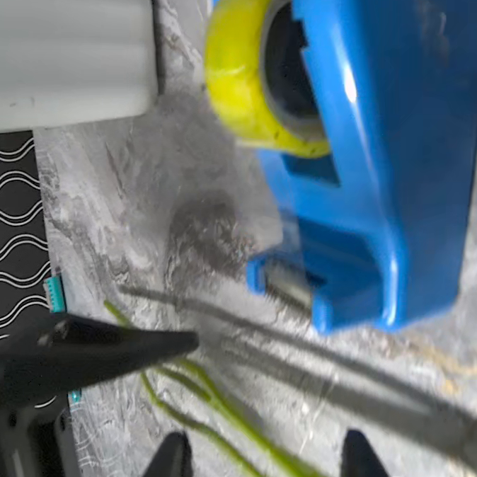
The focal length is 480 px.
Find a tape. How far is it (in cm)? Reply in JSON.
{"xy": [248, 82], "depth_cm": 10.4}
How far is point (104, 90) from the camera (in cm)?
24.6
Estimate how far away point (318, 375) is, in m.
0.194
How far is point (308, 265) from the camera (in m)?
0.130
